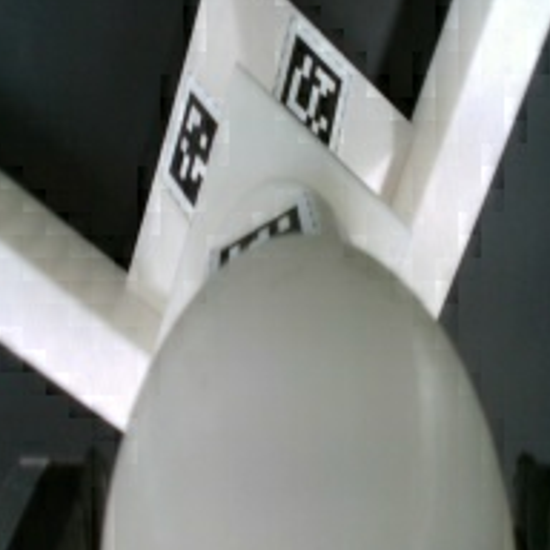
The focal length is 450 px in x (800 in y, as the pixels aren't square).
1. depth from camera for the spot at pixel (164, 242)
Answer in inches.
~7.1 in.
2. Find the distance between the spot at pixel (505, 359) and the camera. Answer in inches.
~8.4 in.
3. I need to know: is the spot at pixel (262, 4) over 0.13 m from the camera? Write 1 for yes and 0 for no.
1
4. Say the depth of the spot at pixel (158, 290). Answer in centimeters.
~18.4 cm.
